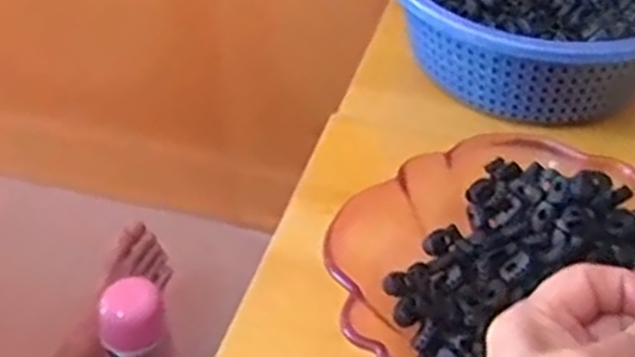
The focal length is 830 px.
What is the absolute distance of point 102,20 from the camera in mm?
1070

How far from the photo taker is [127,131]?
1170mm

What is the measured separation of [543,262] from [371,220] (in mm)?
115

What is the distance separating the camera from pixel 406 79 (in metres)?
0.718

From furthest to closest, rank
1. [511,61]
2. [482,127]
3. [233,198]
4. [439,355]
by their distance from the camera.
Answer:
[233,198] > [482,127] > [511,61] > [439,355]

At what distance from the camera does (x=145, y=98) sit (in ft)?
3.690

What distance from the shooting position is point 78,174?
1.245m

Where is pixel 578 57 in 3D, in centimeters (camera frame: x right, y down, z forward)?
(19.1, -8.8, 58.6)

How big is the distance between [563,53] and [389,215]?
7.02 inches

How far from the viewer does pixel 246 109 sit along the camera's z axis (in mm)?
1081

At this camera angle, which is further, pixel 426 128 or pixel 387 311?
pixel 426 128

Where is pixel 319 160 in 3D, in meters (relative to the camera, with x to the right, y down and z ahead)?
(0.002, -0.014, 0.645)

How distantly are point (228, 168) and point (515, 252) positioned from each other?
0.659 m

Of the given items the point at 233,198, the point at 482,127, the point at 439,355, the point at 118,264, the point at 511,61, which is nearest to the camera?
the point at 439,355

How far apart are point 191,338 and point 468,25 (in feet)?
2.002

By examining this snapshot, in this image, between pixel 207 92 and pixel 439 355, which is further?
pixel 207 92

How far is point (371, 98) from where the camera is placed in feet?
2.322

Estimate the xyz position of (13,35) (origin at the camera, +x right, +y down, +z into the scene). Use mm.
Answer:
(-394, -190, 1130)

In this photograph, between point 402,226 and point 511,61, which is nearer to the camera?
point 402,226

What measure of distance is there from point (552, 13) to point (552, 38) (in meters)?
0.053

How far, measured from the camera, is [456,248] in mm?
554

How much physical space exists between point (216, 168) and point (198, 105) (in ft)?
0.321

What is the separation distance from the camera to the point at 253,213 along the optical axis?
3.853 feet
